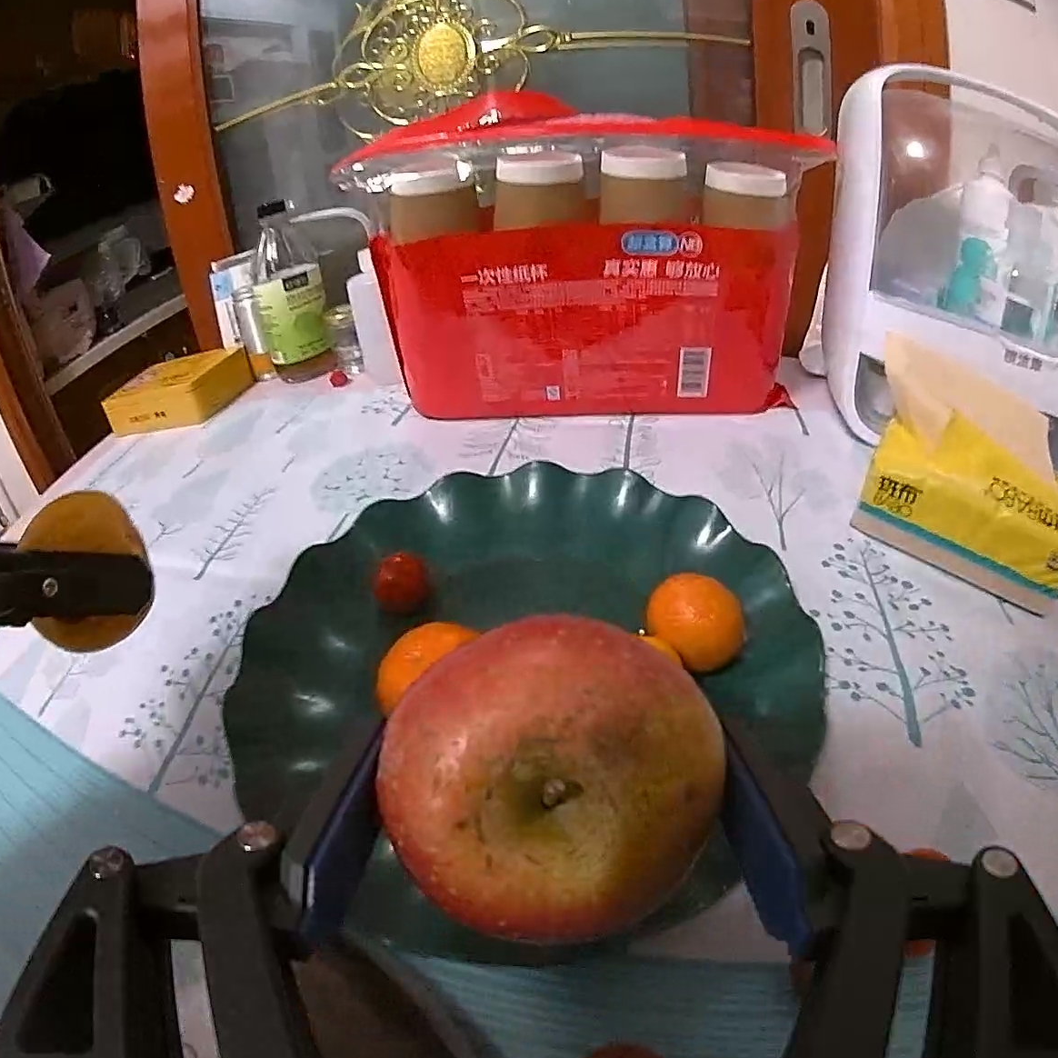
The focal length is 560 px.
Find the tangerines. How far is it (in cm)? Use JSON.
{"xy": [697, 621], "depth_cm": 19.7}
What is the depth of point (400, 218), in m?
0.29
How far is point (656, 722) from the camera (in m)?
0.09
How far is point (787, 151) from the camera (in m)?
0.25
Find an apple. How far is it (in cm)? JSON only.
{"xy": [550, 780], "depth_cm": 8.5}
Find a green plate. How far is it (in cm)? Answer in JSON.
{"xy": [332, 680], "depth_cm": 22.4}
